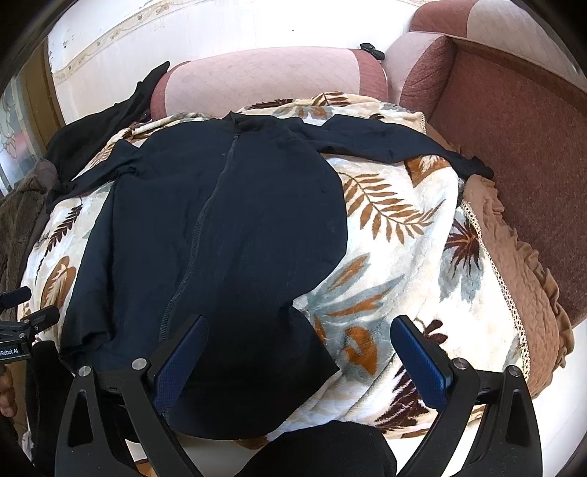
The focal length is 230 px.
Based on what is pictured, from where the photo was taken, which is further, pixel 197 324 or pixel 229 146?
pixel 229 146

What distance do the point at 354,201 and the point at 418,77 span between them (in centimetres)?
56.4

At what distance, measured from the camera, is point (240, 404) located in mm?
136

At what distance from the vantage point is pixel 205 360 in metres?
0.153

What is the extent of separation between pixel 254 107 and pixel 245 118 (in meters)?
0.168

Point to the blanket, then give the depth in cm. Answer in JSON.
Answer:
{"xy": [404, 250], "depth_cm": 23.8}

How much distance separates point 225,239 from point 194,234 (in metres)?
0.047

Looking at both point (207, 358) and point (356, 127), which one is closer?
point (207, 358)

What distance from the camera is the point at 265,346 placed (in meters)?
0.163

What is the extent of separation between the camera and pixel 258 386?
146 mm

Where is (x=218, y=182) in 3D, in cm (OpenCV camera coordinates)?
(-12.0, -10.4, 31.9)

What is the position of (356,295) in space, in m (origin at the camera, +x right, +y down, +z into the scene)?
(0.056, 0.042, 0.205)

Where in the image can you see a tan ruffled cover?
(521, 279)

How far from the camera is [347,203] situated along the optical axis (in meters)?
0.290

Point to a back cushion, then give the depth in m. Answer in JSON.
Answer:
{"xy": [264, 81], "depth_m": 0.514}

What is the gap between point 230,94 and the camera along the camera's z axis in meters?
0.534

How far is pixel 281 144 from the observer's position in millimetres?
366

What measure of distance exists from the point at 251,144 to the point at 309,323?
0.355m

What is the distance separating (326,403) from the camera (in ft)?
0.518

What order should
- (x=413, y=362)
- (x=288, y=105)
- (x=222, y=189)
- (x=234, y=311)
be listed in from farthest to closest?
(x=288, y=105) → (x=222, y=189) → (x=234, y=311) → (x=413, y=362)
